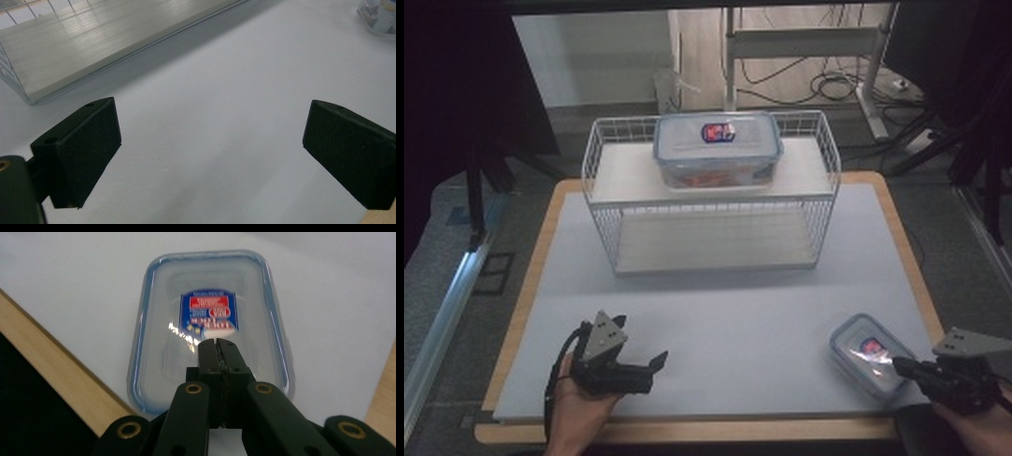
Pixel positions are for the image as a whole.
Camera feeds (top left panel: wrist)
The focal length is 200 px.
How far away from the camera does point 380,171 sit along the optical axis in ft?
0.207

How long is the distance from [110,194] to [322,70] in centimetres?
25.4

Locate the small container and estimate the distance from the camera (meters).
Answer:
(380,14), 0.292 meters

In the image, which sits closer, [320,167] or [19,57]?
[320,167]

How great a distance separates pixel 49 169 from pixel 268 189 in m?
0.144

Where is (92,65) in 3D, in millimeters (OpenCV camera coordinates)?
(-118, -52, 226)

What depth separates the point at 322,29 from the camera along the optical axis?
285 mm

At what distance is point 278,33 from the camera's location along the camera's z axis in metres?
0.280

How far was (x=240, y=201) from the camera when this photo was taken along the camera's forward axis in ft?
0.498

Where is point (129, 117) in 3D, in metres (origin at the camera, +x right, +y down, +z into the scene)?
(-0.067, 0.005, 0.199)

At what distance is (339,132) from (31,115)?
25.2 centimetres

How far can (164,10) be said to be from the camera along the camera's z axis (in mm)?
292

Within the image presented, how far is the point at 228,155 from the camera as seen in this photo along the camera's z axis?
17.4cm

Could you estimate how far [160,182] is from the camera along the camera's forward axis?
0.160 m

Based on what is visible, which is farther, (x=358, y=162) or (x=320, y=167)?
(x=320, y=167)

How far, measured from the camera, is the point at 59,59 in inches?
9.11

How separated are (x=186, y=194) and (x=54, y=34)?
265 millimetres
